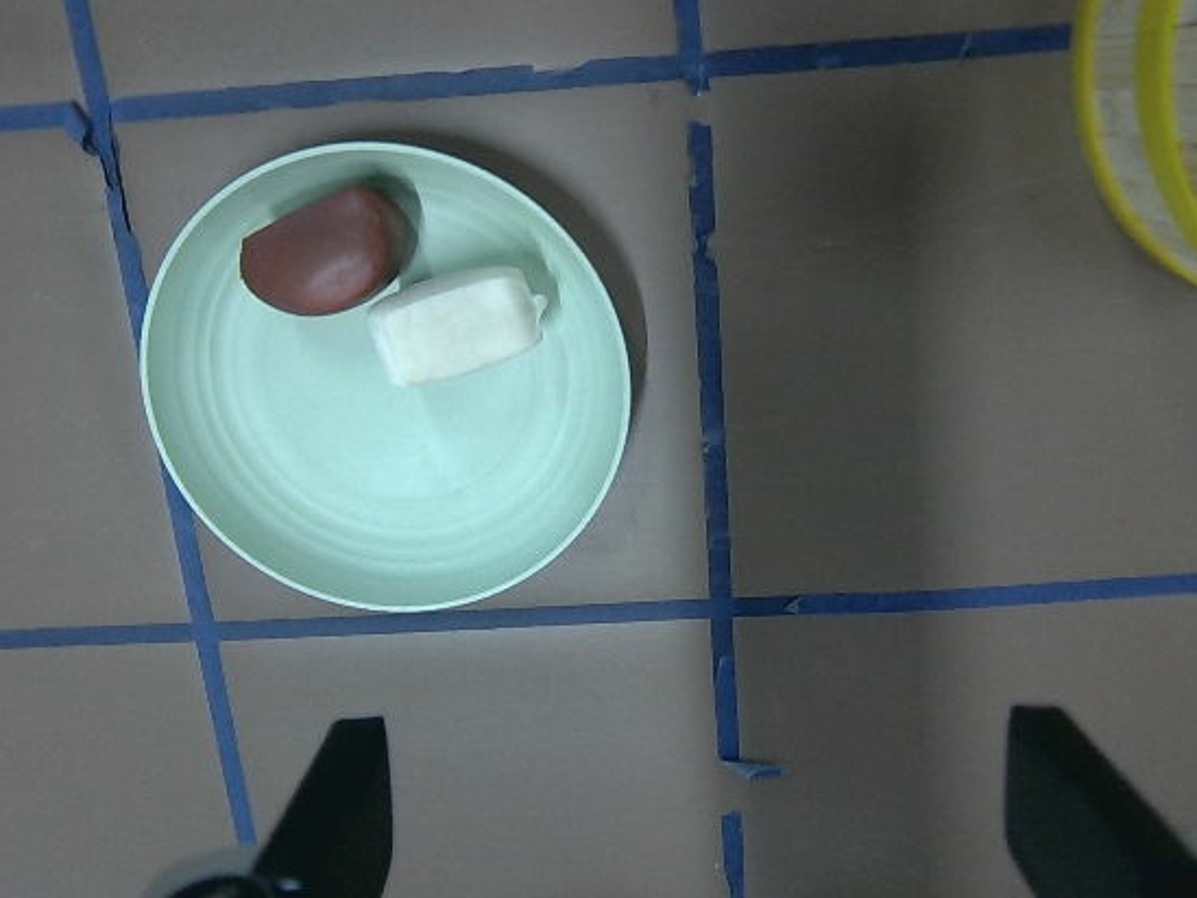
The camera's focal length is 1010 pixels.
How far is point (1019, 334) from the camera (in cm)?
42.2
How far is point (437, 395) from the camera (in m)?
0.43
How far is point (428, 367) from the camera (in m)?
0.38
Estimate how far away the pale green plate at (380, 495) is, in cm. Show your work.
Physical size ~ 19.9 cm
Edge pixels: (209, 202), (559, 552)
Size in the image = sqrt((559 - 209)**2 + (552 - 202)**2) = 495 px
Distance = focal length * physical size / size in the image = 1010 * 19.9 / 495 = 40.6 cm
